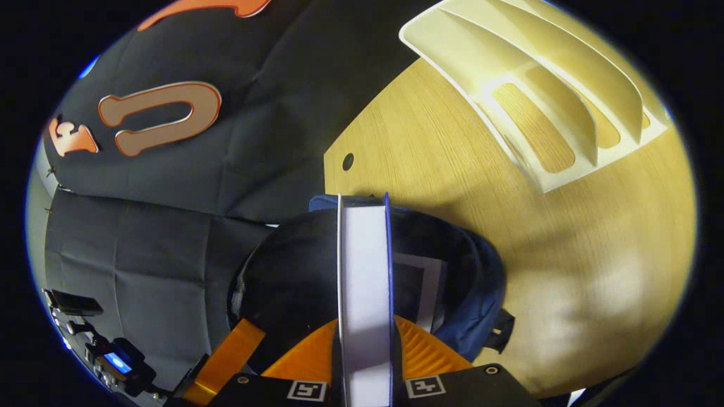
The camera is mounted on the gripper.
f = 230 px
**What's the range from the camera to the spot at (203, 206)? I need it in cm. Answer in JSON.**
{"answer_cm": 68.9}

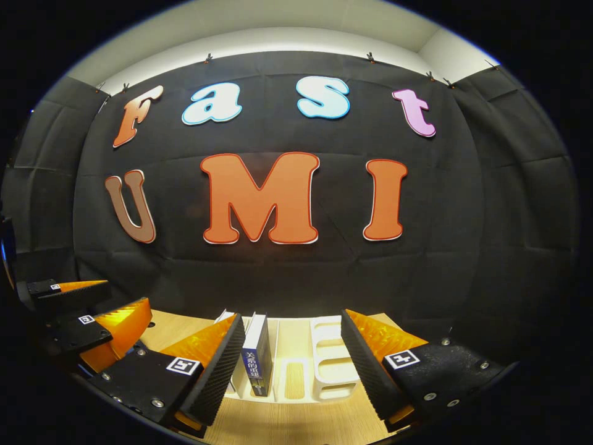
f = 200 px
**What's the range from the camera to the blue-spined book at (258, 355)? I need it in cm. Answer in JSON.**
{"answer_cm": 25.7}

